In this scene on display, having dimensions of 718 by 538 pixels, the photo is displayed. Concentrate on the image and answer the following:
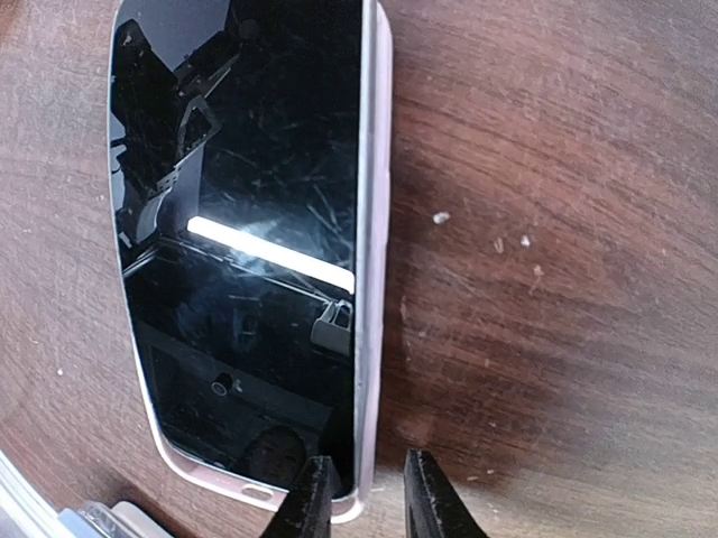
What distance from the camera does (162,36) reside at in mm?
72

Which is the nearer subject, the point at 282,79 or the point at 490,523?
the point at 282,79

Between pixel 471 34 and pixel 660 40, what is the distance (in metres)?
0.06

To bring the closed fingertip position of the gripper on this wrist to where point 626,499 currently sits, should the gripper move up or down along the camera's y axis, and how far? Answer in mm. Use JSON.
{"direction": "down", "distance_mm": 21}

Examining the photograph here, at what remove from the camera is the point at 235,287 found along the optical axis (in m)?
0.09

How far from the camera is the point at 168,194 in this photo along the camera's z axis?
8.3 centimetres

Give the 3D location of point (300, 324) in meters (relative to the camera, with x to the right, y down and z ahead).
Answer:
(-0.015, 0.013, 0.085)

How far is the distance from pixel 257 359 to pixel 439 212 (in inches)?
2.25

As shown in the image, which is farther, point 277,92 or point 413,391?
point 413,391

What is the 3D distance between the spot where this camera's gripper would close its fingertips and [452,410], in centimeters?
2.7

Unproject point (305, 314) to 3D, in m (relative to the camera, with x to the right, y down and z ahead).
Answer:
(-0.013, 0.011, 0.084)

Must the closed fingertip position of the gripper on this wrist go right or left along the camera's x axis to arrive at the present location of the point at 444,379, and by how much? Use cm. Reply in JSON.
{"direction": "right", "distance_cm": 1.9}

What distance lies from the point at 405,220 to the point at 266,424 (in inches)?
2.57

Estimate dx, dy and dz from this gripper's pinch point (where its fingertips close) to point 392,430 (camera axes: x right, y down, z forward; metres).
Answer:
(0.006, -0.008, 0.009)

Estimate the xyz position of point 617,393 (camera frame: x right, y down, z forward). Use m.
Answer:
(0.070, 0.035, 0.085)

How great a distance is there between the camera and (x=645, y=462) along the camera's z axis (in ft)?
0.28

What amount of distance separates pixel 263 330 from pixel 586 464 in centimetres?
10.0

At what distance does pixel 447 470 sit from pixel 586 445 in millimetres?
42

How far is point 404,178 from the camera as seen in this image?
9.1 centimetres

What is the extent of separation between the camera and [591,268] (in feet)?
0.27

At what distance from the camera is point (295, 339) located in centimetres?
8.6

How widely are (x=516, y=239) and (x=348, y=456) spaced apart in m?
0.07

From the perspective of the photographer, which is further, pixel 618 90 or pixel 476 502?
pixel 476 502

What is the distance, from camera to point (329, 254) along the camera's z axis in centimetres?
7.9

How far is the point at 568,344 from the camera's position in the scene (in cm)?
8.7
